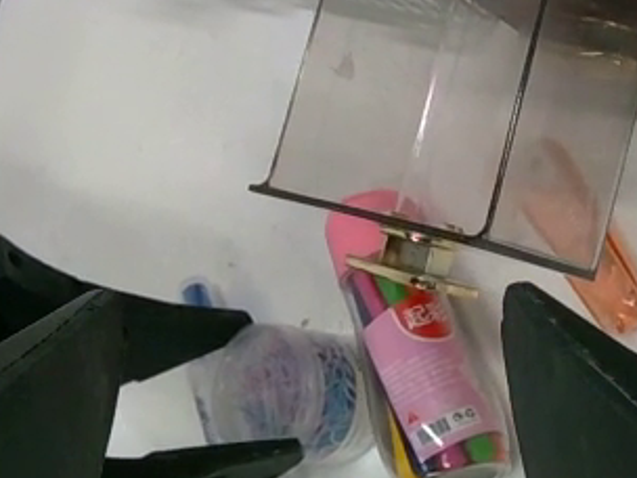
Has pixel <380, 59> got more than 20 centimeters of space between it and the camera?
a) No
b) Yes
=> b)
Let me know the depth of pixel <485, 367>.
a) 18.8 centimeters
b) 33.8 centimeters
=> b)
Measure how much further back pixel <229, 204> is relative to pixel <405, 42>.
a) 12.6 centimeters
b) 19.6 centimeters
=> b)
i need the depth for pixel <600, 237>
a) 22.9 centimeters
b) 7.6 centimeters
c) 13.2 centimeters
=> a)
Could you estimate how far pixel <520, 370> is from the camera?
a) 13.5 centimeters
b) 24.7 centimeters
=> a)
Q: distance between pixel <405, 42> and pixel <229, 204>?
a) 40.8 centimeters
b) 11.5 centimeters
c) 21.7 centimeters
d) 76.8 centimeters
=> c)
